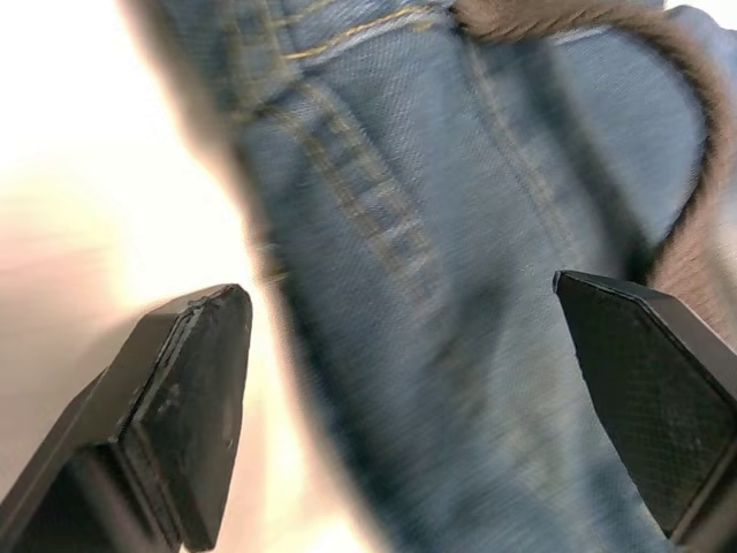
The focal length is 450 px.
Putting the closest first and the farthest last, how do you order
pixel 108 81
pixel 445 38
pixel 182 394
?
pixel 182 394 → pixel 108 81 → pixel 445 38

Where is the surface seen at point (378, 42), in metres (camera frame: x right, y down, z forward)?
(0.003, -0.056, 0.111)

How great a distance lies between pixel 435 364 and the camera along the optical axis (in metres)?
0.10

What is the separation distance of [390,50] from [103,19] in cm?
6.4

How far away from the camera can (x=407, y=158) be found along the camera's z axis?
0.365 ft

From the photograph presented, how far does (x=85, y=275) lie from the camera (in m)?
0.09

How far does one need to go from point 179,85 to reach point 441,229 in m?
0.07

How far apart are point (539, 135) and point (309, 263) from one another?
83 mm

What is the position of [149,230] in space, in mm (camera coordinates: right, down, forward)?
(-45, -8, 95)

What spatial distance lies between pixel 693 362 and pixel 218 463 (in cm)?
7.3

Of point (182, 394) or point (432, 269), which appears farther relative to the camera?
point (432, 269)

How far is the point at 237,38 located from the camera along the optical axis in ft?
0.33

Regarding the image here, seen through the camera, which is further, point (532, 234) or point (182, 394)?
point (532, 234)

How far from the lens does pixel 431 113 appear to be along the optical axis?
118mm

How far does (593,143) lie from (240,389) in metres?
0.13

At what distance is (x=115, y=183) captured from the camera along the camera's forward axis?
9.3 centimetres

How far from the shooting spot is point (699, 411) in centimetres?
6.2

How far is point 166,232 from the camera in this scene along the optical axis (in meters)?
0.10

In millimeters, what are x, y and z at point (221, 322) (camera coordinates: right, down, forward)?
(-25, 9, 79)

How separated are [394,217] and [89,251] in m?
0.06

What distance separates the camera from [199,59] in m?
0.10

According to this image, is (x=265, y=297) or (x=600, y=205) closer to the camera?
(x=265, y=297)

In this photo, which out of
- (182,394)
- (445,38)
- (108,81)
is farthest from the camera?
(445,38)
